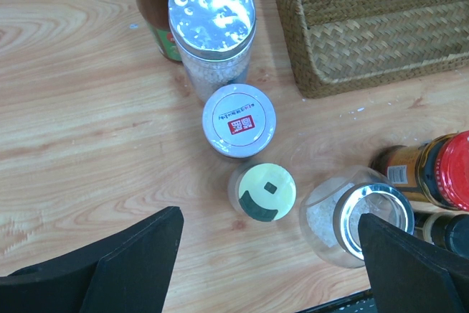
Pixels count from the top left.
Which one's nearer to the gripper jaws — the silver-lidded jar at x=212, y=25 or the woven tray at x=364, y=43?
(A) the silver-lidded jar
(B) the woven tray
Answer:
(A)
